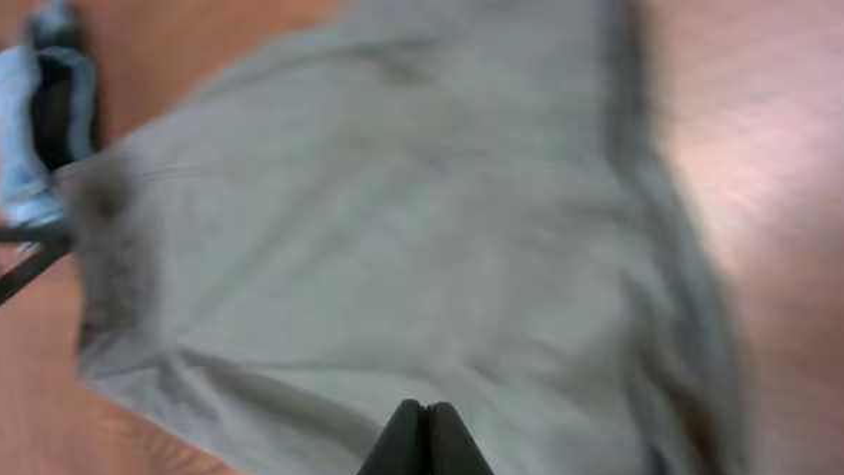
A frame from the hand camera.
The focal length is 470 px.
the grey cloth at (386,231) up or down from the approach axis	down
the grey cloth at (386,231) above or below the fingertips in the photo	above
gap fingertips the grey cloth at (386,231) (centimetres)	17.3
